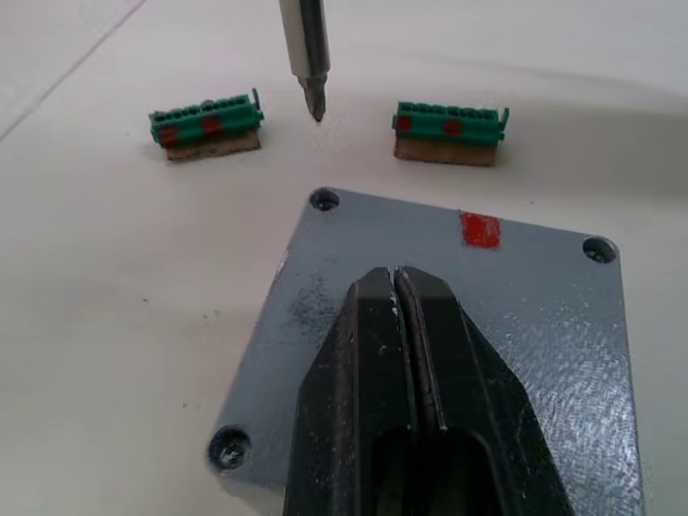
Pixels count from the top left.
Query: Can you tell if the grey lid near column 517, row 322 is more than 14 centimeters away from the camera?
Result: no
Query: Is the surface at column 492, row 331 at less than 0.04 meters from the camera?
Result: no
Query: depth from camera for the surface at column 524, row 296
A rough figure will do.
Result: 0.10 meters
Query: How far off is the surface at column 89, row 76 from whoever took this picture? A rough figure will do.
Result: 0.24 meters
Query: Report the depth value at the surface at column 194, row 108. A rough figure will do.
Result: 0.20 meters
